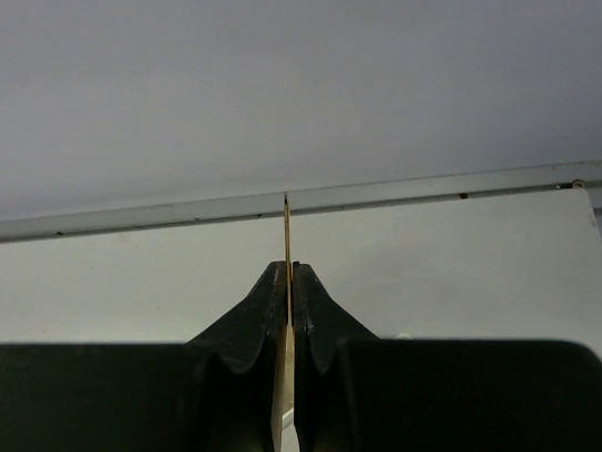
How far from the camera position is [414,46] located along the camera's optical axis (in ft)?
0.97

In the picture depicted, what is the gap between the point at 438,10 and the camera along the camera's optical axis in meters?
0.27

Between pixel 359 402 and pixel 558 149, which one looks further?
pixel 558 149

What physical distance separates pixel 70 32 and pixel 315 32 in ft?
0.52

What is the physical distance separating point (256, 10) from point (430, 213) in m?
0.27

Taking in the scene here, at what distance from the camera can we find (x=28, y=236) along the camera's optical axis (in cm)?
53.9

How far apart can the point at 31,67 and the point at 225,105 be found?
141 millimetres

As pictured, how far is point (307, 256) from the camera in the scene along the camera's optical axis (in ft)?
1.49

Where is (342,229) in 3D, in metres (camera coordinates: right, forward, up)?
(0.042, 0.457, -0.004)

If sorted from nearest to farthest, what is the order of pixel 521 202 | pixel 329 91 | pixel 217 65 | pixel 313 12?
pixel 313 12
pixel 217 65
pixel 329 91
pixel 521 202

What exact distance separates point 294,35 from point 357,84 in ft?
0.23

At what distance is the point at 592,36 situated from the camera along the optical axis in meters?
0.29

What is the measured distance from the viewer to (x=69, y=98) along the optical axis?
334mm

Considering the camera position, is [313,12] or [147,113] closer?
[313,12]

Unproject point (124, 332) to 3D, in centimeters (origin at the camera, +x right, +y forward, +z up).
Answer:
(-18.8, 46.3, -11.3)

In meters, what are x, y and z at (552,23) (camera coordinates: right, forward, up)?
(0.162, 0.279, 0.130)

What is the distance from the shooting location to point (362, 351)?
3.4 cm

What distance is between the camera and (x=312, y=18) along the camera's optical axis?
27.0 cm

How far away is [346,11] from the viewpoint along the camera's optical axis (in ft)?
0.87

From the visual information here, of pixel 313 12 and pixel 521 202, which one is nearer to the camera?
pixel 313 12

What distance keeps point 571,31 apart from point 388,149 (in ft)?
0.57

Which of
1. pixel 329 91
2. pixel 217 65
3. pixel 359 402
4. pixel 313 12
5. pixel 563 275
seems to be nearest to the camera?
pixel 359 402

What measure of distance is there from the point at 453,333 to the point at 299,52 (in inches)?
10.93
